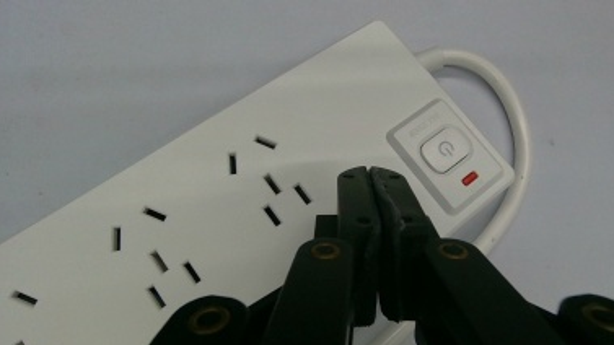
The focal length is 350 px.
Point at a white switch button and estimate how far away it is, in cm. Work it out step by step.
Pixel: (445, 150)
Edge pixels: (436, 136), (456, 163)
Span in the image = √((456 - 436)² + (163 - 136)²) = 34 px
True span ≈ 1.2 cm
Depth = focal length × true span / span in the image = 350 × 1.2 / 34 = 12.4 cm
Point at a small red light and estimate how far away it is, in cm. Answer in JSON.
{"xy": [471, 176], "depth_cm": 12.7}
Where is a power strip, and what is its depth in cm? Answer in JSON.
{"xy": [191, 228], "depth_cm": 11.6}
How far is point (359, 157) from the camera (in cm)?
12.7
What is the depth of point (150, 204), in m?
0.116
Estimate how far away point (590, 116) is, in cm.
16.7
